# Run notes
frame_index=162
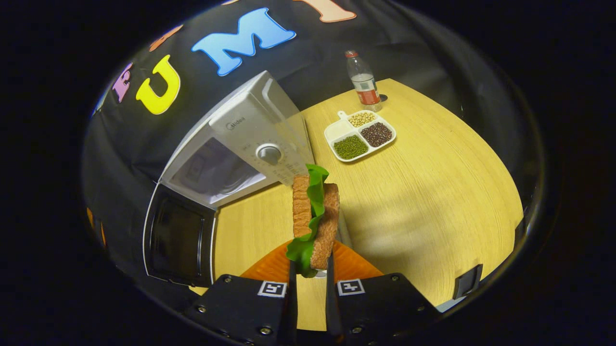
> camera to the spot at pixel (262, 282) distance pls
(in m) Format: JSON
{"estimate_m": 0.065}
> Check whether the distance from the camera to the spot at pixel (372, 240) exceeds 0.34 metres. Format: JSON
{"estimate": false}
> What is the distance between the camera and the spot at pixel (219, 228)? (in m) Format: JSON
{"estimate_m": 0.443}
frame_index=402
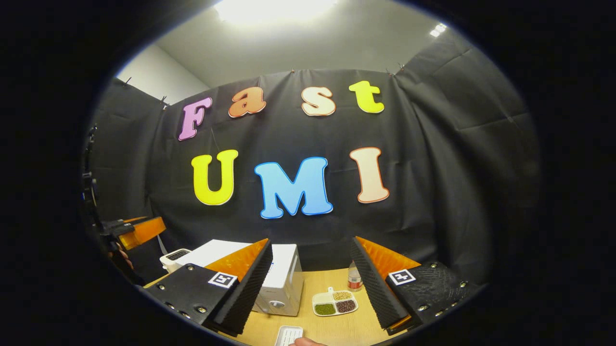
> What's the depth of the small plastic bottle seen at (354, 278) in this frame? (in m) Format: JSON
{"estimate_m": 0.425}
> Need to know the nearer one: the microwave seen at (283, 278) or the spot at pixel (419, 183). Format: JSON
{"estimate": "microwave seen at (283, 278)"}
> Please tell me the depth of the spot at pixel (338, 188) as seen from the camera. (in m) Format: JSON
{"estimate_m": 0.721}
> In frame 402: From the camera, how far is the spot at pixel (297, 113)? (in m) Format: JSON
{"estimate_m": 0.740}
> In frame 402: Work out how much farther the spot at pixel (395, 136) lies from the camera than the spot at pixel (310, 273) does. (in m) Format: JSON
{"estimate_m": 0.108}
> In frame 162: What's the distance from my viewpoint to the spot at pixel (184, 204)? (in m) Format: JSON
{"estimate_m": 0.365}
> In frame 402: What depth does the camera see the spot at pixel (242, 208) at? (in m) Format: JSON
{"estimate_m": 0.704}
